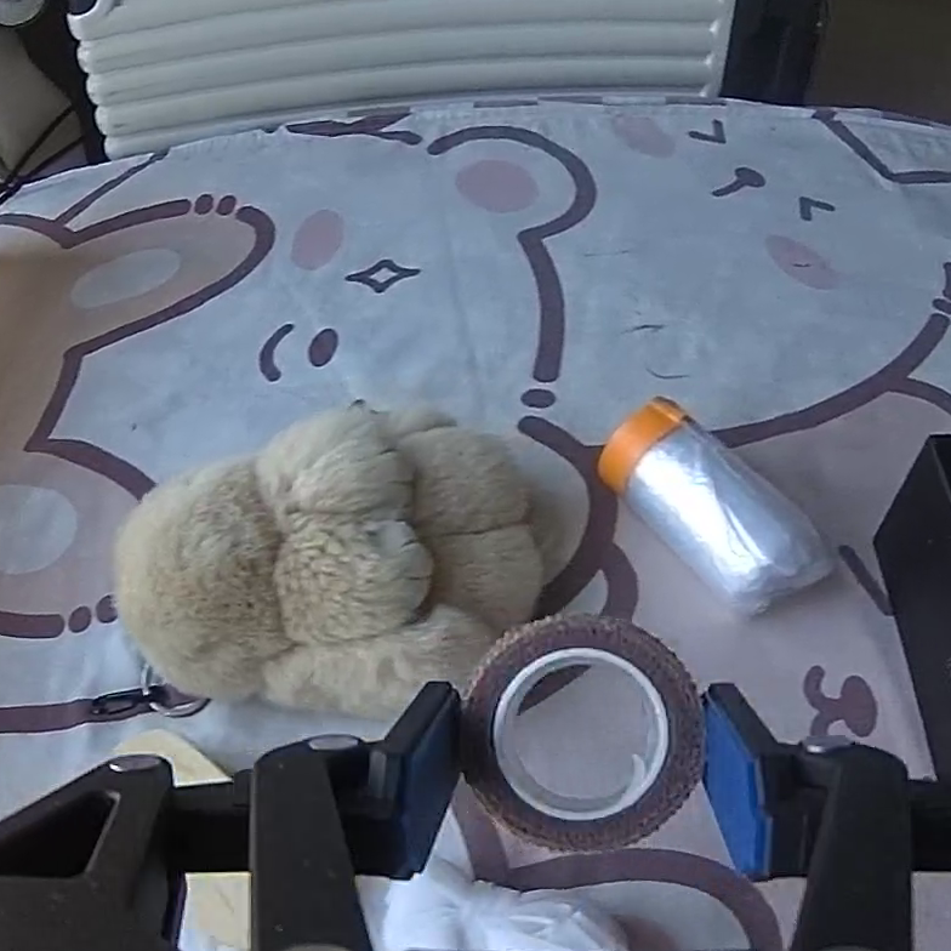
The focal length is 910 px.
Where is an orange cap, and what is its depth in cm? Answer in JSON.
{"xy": [660, 416], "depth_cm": 34.6}
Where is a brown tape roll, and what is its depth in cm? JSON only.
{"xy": [539, 662], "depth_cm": 14.1}
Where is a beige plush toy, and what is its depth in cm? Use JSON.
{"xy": [351, 564], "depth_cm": 27.7}
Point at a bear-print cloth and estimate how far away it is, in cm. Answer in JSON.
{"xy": [836, 285], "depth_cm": 46.1}
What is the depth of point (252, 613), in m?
0.275
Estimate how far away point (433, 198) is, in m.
0.489
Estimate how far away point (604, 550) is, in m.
0.359
